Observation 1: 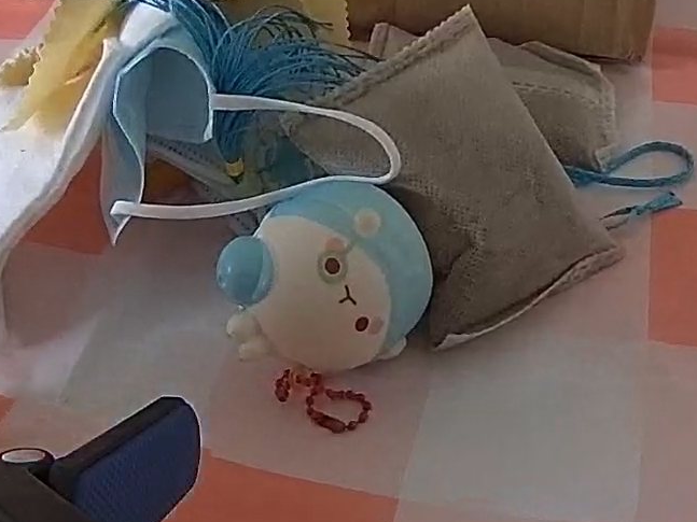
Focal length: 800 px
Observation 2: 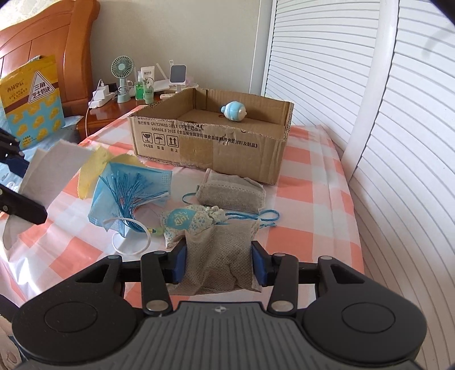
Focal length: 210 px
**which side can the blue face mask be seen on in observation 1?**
Left.

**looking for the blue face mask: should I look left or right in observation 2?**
Left.

